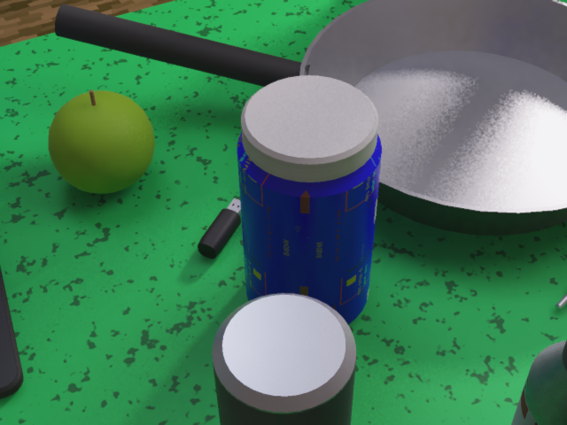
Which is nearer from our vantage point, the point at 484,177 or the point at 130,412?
the point at 130,412

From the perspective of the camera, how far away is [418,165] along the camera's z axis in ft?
1.881

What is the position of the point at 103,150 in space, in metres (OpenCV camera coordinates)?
(-0.108, -0.038, 0.521)

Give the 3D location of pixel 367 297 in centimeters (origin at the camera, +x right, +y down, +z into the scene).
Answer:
(4.7, 4.8, 49.0)

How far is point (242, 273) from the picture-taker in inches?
20.28

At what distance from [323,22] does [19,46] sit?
241 millimetres

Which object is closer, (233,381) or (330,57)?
(233,381)

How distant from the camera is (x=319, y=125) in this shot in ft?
1.323

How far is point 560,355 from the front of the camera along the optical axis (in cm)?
36.6

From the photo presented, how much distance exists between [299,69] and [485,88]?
14.4 cm

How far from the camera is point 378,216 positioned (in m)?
0.547

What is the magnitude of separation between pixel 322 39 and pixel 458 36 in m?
0.119

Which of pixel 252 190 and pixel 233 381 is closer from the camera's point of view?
pixel 233 381

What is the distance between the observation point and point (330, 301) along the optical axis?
1.496ft

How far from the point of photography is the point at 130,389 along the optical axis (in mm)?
460

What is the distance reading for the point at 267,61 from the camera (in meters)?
0.581

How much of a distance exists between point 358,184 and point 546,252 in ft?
0.579
